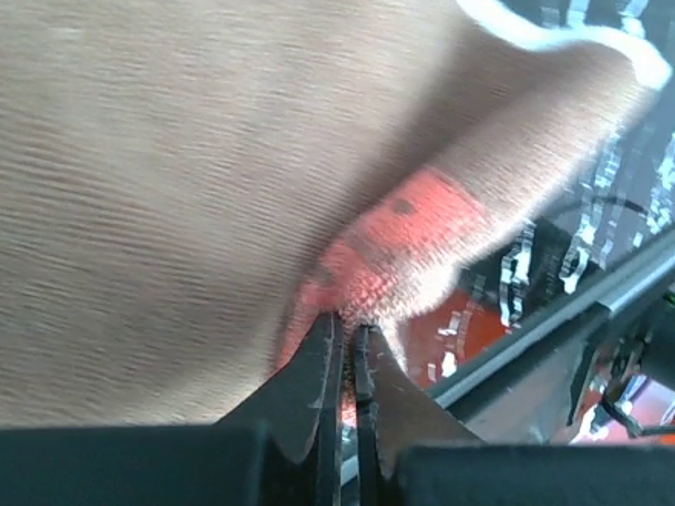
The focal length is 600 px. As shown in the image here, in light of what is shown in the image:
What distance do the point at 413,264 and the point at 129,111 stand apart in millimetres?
72

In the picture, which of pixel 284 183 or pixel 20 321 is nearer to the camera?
pixel 20 321

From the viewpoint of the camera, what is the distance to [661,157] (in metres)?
0.341

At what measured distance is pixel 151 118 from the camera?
4.73 inches

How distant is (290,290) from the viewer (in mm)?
152

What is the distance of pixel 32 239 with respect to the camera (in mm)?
115

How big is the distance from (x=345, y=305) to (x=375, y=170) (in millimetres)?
41

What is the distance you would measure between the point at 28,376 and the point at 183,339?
0.110 feet

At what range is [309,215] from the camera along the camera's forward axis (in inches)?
5.98

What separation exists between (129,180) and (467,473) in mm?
101

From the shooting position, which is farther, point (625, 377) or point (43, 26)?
point (625, 377)

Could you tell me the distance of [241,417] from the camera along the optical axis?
8.3 cm

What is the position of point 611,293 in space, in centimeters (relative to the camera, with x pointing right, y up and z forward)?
(18.0, -2.7, 38.6)

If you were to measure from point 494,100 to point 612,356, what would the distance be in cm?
29.7

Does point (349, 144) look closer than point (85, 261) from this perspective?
No

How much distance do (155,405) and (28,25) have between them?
0.088 metres

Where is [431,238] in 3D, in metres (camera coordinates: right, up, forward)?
(0.024, 0.004, 0.150)

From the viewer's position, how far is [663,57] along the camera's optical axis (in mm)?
286

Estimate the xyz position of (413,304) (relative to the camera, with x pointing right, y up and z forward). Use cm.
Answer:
(1.9, -1.3, 14.7)

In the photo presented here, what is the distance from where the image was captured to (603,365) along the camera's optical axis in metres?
0.405

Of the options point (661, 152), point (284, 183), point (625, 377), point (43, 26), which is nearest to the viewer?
point (43, 26)

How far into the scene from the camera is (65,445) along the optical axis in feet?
0.111

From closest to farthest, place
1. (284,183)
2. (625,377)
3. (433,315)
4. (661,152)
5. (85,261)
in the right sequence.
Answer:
(85,261) → (284,183) → (433,315) → (661,152) → (625,377)
